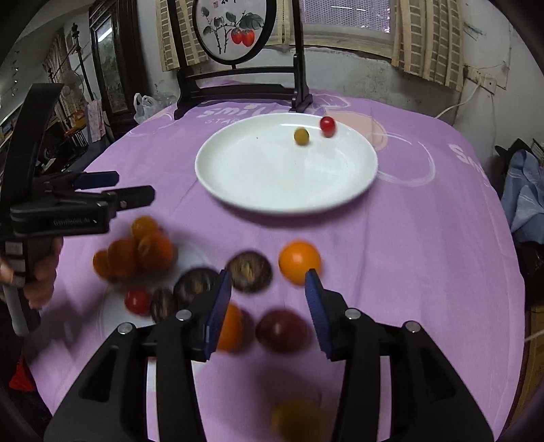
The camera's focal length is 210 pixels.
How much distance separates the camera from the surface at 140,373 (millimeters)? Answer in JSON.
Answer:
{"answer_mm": 49}
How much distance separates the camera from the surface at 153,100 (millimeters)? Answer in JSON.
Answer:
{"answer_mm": 949}
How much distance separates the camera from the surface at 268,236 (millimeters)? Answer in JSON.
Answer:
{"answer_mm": 225}
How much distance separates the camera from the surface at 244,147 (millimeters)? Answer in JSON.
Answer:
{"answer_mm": 339}
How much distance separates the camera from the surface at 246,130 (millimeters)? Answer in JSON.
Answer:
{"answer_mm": 352}
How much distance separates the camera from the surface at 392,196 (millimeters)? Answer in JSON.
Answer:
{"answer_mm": 238}
